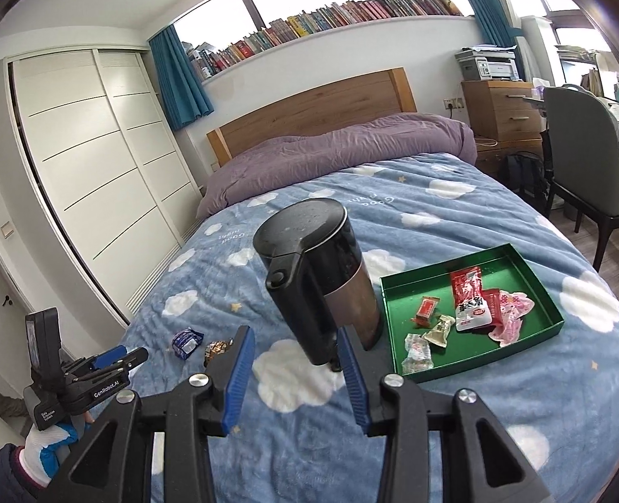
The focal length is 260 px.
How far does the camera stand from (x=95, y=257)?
36.64 inches

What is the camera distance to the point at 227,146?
1838 mm

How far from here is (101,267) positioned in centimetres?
96.3

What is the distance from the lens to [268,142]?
1.723 metres

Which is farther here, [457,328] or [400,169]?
[400,169]

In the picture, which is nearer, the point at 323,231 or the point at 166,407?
the point at 166,407

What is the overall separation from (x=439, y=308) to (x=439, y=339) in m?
0.078

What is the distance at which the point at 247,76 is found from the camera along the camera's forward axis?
1.566 metres

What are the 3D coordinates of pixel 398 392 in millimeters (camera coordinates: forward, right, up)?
(72, 31, -47)

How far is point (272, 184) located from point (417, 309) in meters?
1.093

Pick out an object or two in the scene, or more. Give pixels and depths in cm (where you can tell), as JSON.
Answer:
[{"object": "chair", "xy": [580, 170]}, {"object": "blue packet", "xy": [186, 341], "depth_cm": 51.1}, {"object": "green tray", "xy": [531, 274]}, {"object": "red-and-white packet", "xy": [470, 303], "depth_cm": 36.1}, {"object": "black kettle", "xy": [319, 274], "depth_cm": 30.1}]

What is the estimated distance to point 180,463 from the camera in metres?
0.042

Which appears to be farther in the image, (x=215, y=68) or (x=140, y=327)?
(x=215, y=68)

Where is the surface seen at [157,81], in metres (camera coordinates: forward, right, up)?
(1.553, -1.280, 1.510)

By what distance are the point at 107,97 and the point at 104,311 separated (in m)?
1.368

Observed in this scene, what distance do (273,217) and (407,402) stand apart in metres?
0.325

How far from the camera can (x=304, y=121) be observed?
168.3 centimetres

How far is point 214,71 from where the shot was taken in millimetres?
1547
